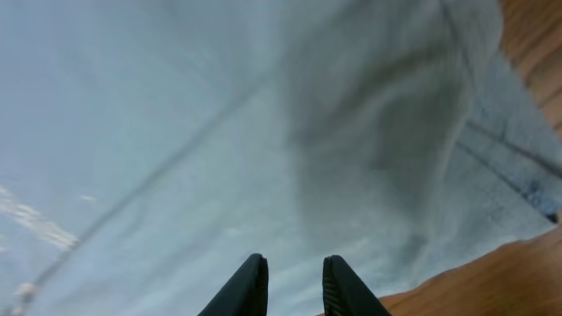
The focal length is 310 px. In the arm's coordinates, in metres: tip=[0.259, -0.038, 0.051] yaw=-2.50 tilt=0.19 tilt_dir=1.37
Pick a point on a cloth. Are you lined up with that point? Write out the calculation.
Cloth: at (300, 123)
Spot straight below the gripper: (314, 162)
Error right in the picture: about -0.007 m
Error up in the picture: about 0.019 m
Picture right, in the arm's axes = (cos(yaw), sin(yaw)) = (cos(-2.50), sin(-2.50)) = (-0.801, -0.598)
Picture up, in the arm's axes = (-sin(yaw), cos(yaw)) = (0.598, -0.801)
Move = error right * picture right + error up * picture up = -0.007 * (-0.801, -0.598) + 0.019 * (0.598, -0.801) = (0.017, -0.011) m
New position = tip + move = (0.259, -0.038) + (0.017, -0.011) = (0.276, -0.049) m
Length of the move = sqrt(0.017^2 + (-0.011)^2) = 0.02025 m
Lined up (within 0.02 m)? 0.02025 >= 0.02, so no
